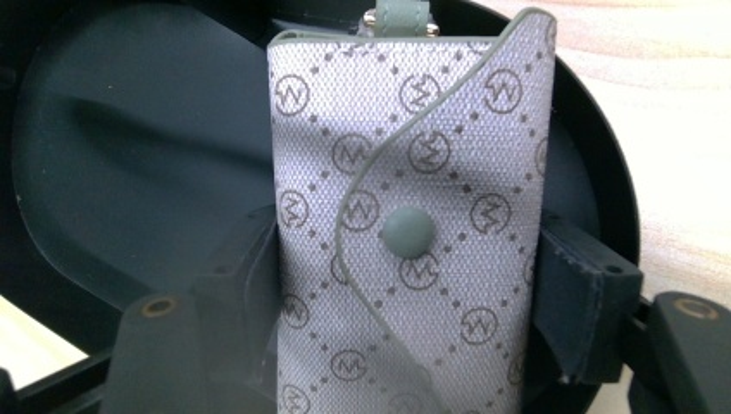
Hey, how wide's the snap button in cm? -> Close to 1.0 centimeters.
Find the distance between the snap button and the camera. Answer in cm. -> About 7.5 centimeters.
